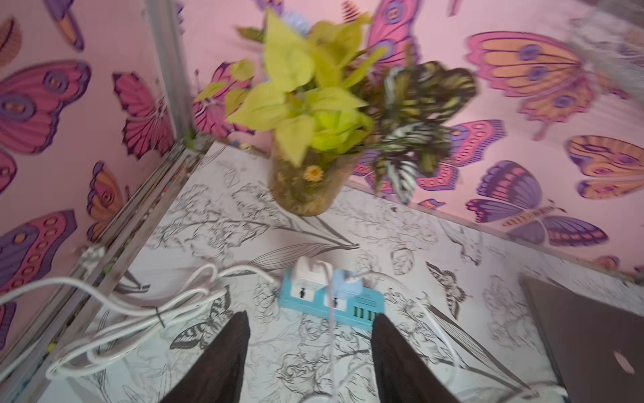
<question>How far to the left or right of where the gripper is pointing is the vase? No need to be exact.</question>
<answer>Left: 0.01 m.</answer>
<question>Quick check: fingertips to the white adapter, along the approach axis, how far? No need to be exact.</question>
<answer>0.16 m.</answer>
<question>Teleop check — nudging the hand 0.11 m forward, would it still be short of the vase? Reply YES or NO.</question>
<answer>YES.</answer>
